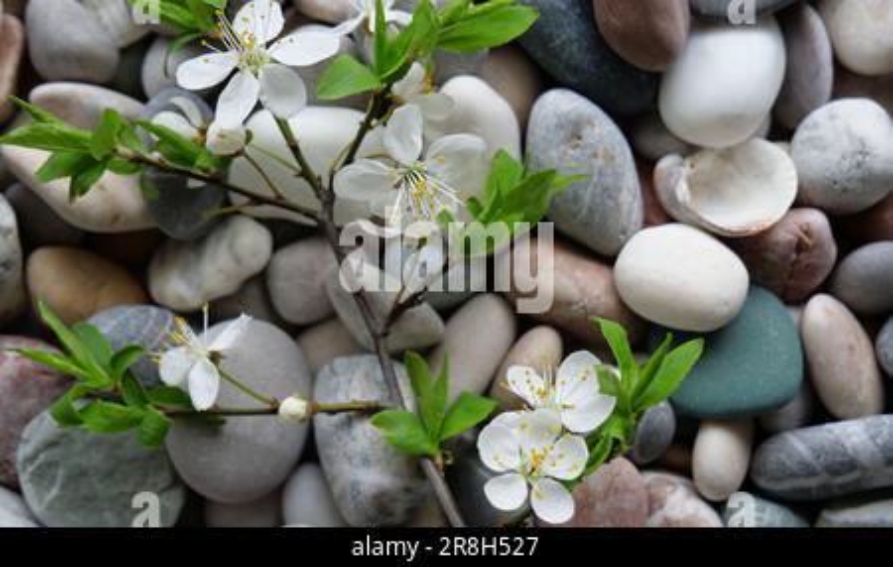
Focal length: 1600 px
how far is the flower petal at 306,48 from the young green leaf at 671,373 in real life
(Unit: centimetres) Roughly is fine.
8

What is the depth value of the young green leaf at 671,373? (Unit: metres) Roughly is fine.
0.27

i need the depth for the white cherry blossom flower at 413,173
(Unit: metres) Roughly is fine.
0.28

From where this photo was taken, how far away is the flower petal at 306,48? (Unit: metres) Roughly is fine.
0.27

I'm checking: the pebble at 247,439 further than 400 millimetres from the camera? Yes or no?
no

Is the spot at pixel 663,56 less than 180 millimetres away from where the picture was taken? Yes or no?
no

